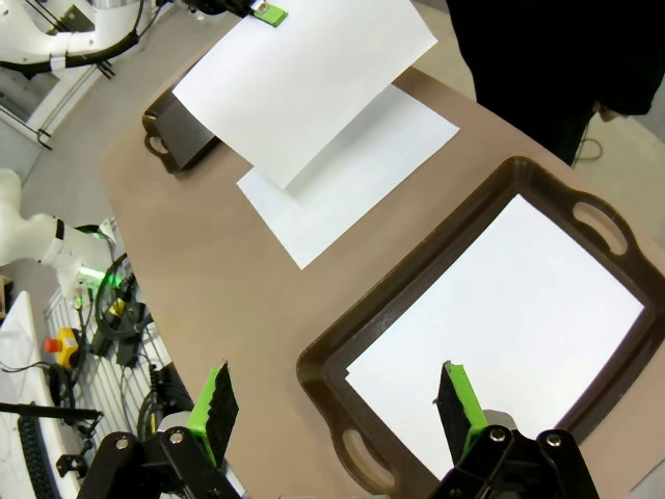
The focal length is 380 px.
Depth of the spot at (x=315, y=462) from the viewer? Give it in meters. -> 0.405 m
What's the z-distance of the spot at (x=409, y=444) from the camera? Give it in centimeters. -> 37.4 cm
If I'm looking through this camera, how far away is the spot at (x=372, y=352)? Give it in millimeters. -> 425 mm
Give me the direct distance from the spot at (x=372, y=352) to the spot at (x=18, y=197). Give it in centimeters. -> 80.2 cm
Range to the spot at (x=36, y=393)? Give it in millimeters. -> 762 mm
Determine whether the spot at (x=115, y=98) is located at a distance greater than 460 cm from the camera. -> no
